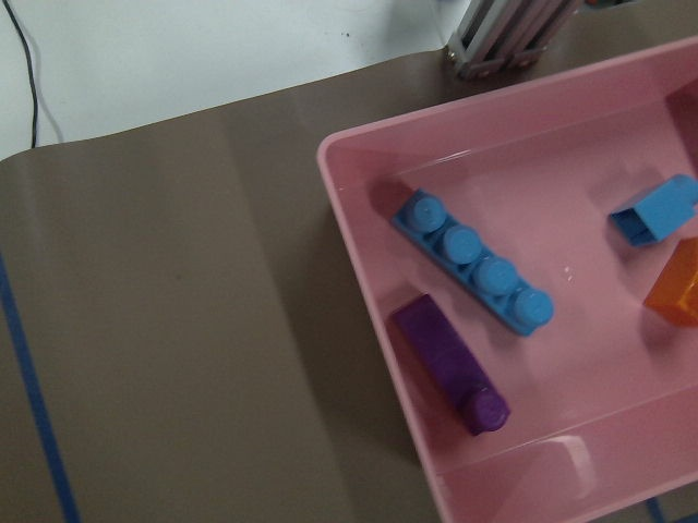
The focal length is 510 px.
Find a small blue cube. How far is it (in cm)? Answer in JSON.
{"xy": [662, 207], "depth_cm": 35.8}
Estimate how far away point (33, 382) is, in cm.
35.9
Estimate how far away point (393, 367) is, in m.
0.272
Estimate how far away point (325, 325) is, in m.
0.372
